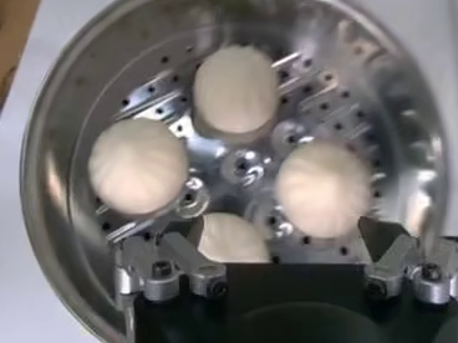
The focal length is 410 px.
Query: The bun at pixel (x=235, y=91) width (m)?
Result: About 0.071 m
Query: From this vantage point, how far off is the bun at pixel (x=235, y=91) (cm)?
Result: About 33.6 cm
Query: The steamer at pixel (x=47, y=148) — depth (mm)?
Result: About 294 mm
